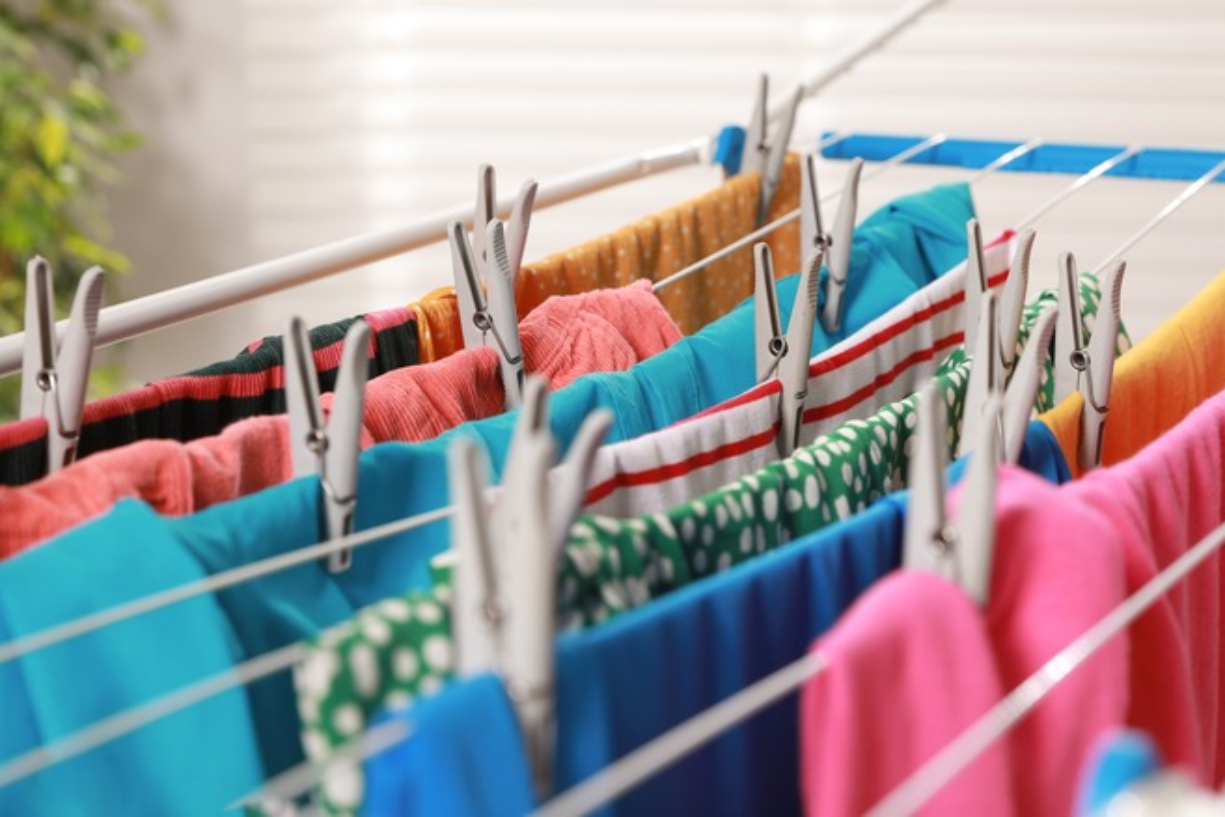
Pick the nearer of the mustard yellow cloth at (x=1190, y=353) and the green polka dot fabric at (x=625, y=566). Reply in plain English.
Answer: That would be the green polka dot fabric.
